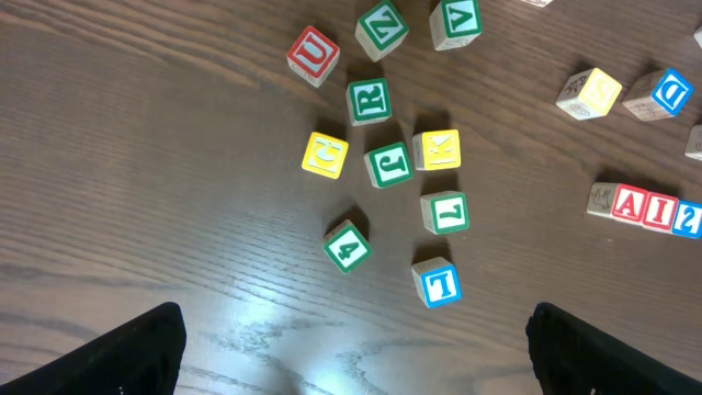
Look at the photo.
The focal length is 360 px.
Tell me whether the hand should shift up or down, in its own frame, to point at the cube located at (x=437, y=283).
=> To aim directly at the cube located at (x=437, y=283), the end effector must shift, in its own frame, down.
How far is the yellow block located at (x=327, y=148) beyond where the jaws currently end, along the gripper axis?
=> The yellow block located at (x=327, y=148) lies ahead of the gripper tips, along the gripper axis, by 194mm.
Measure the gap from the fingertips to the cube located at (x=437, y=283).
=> Distance from the claw tips to the cube located at (x=437, y=283) is estimated at 212mm.
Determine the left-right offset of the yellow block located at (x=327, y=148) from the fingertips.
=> The side-to-side move that centers the gripper on the yellow block located at (x=327, y=148) is 20mm to the left.
